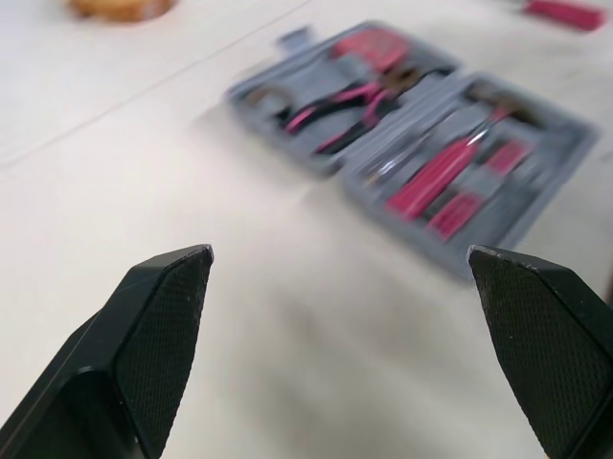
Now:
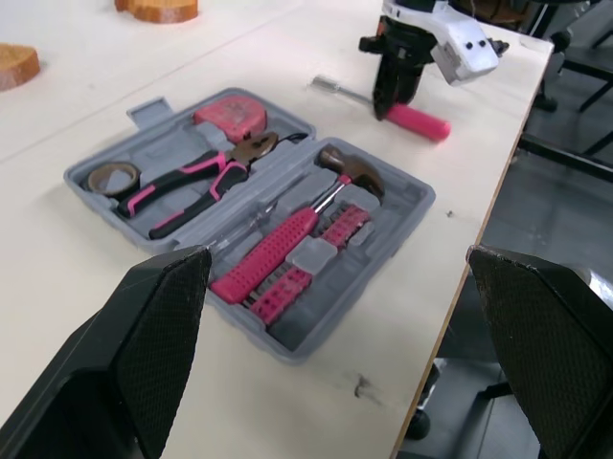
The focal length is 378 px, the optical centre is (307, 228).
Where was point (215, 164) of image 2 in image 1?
[365, 94]
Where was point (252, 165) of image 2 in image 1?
[401, 97]
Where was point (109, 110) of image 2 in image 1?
[248, 40]
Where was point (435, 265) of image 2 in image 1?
[600, 205]
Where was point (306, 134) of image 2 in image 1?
[452, 68]
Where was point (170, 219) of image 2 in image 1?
[329, 142]
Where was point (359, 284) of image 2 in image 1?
[532, 213]
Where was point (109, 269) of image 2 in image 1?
[277, 183]
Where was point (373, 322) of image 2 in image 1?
[542, 253]
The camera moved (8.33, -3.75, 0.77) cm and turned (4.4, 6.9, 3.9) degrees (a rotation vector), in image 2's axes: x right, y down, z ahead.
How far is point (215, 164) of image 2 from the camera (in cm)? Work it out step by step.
In image 1: (365, 94)
Lens distortion: small
Corrected for the turn = (365, 94) rotated by (-4.4, -6.9, -3.9) degrees = (310, 125)
Parallax in x = 310 - 215 = 95 px
Pixels from centre = 310 - 307 = 3 px
Depth = (focal length * move right - pixels from centre * move ahead) / parallax = (378 * 8.33 - 3 * 0.77) / 95 = (3148.74 - 2.31) / 95 = 3146.43 / 95 = 33.1 cm
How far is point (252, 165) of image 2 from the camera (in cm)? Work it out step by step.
In image 1: (401, 97)
Lens distortion: small
Corrected for the turn = (401, 97) rotated by (-4.4, -6.9, -3.9) degrees = (345, 127)
Parallax in x = 345 - 252 = 93 px
Pixels from centre = 345 - 307 = 38 px
Depth = (focal length * move right - pixels from centre * move ahead) / parallax = (378 * 8.33 - 38 * 0.77) / 93 = (3148.74 - 29.26) / 93 = 3119.48 / 93 = 33.5 cm
